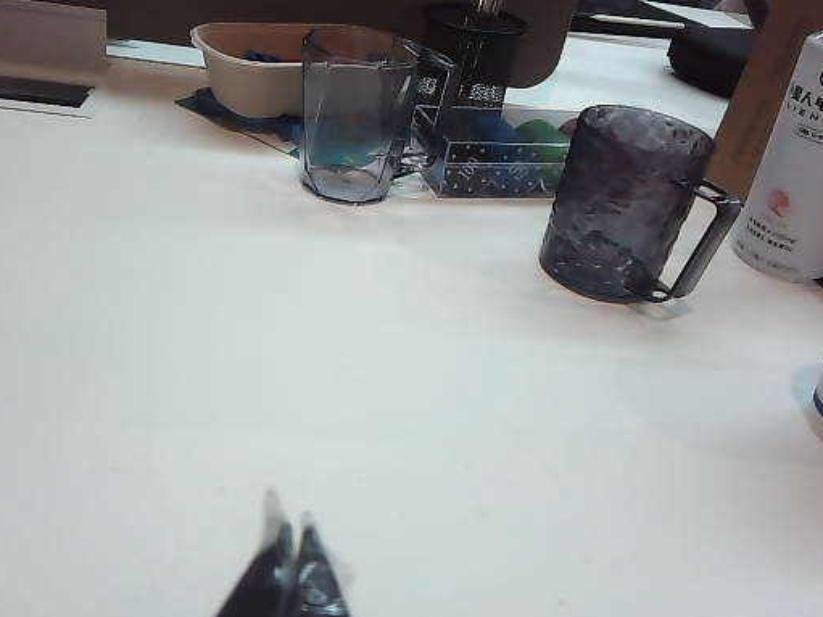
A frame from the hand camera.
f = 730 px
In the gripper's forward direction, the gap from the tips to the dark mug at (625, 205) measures 29.6 centimeters.
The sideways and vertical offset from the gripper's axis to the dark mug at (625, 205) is 14.7 centimeters to the right and 10.6 centimeters down.
